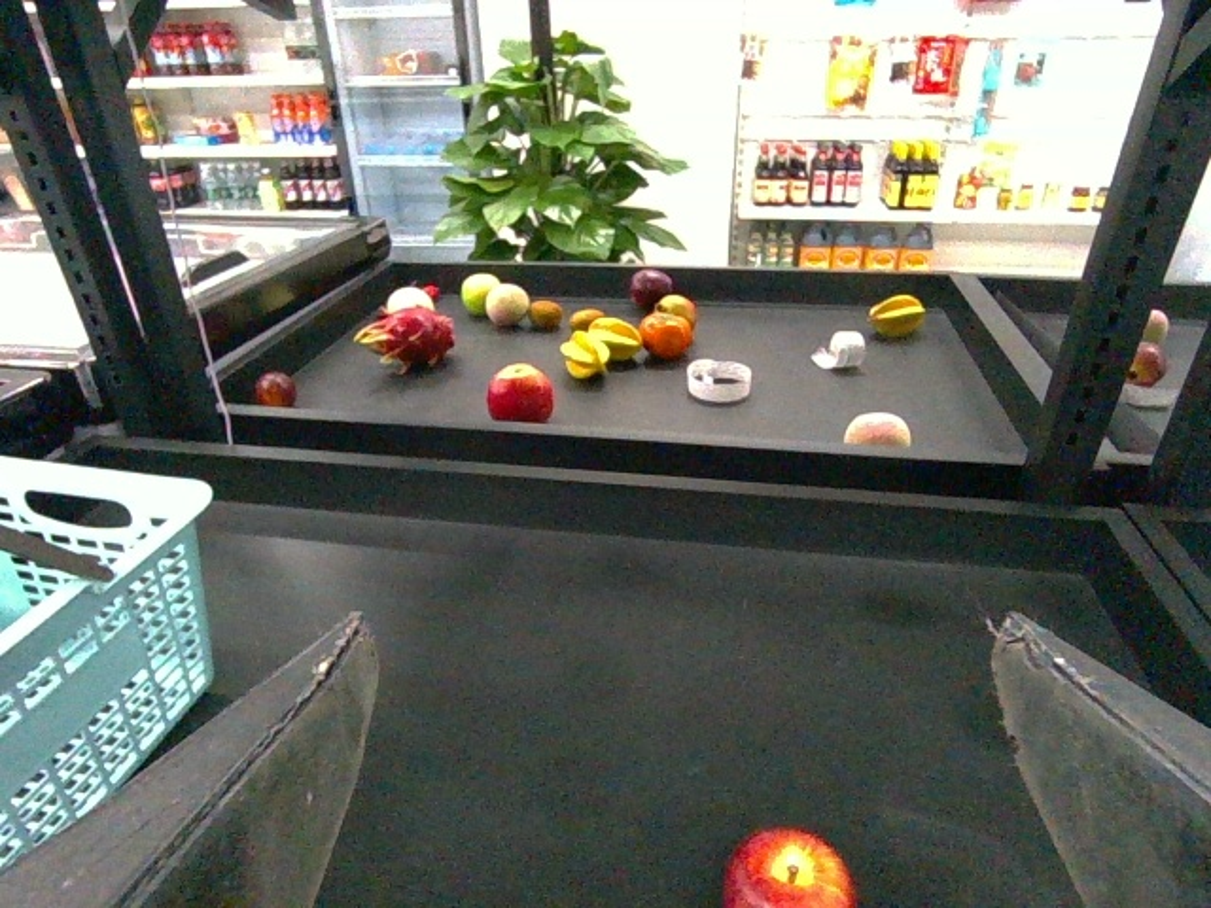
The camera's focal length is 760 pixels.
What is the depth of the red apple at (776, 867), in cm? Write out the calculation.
Real size ≈ 7.4 cm
Edge pixels: (727, 867), (846, 867)
Size in the image = 846 − 727 = 119 px
Distance from the camera = focal length × real size / size in the image = 760 × 7.4 / 119 = 47.3 cm
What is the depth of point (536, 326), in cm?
144.3
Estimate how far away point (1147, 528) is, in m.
0.733
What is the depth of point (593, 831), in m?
0.543
